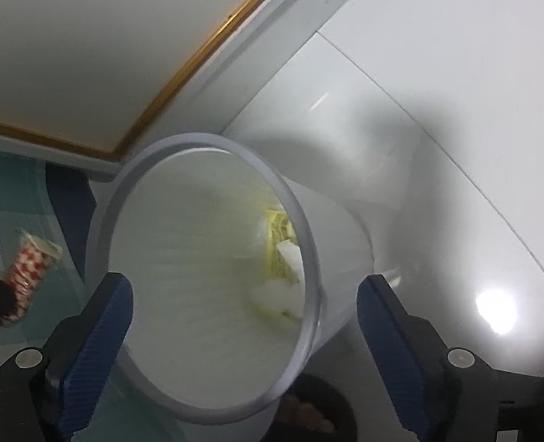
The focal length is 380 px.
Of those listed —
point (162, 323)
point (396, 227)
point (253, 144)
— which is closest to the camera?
point (162, 323)

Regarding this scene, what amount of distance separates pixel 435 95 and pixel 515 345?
0.272m

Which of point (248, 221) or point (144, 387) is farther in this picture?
point (248, 221)

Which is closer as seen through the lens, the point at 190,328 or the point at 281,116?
the point at 190,328

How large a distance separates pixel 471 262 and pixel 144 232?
1.008ft

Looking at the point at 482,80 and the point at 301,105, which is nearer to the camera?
the point at 482,80

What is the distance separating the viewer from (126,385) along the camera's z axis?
277mm

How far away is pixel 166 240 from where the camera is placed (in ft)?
1.075

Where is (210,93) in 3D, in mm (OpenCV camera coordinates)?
(-69, -146, 422)

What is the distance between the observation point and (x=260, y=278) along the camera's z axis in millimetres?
406

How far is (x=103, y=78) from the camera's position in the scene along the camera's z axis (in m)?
0.330

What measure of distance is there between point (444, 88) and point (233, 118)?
0.258 m

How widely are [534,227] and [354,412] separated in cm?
26.3

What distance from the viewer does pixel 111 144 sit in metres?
0.411

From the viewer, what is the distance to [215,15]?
0.361 meters

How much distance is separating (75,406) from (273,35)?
40.9 cm

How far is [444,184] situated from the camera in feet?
1.190

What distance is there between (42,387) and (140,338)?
230 mm

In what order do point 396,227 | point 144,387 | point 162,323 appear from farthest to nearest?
point 396,227
point 162,323
point 144,387

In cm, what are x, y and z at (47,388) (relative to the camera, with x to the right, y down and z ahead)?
(-4.4, 3.6, 6.4)

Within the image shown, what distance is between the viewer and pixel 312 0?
374 millimetres

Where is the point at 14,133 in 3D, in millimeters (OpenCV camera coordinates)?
(-239, -75, 294)

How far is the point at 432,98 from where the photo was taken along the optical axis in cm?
36.8
